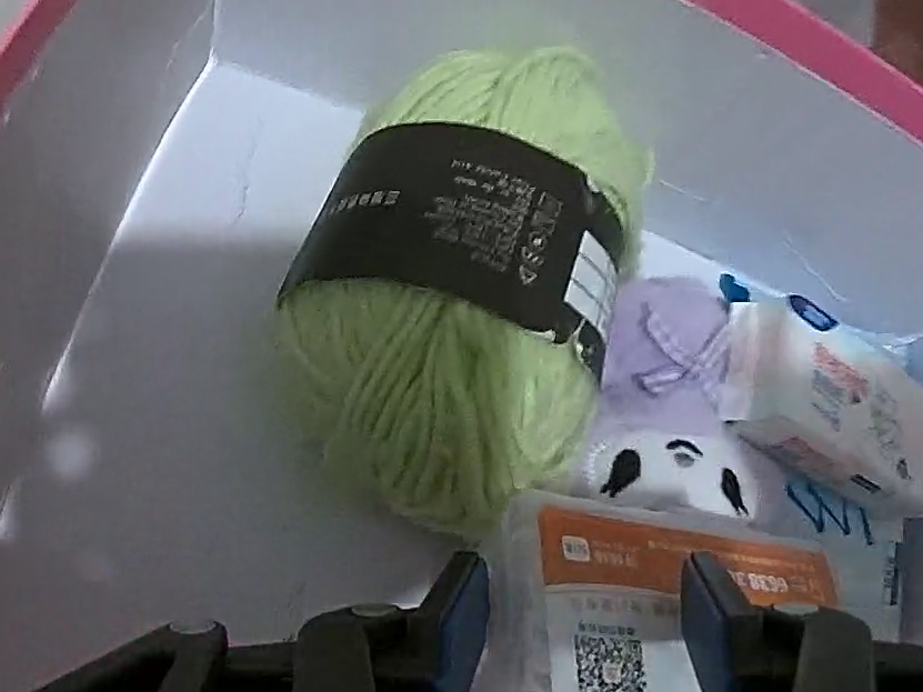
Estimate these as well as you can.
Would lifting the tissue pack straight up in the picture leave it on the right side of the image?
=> Yes
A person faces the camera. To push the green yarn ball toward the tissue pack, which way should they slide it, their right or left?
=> Left
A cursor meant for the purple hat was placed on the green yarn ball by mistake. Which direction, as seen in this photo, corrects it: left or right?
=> Right
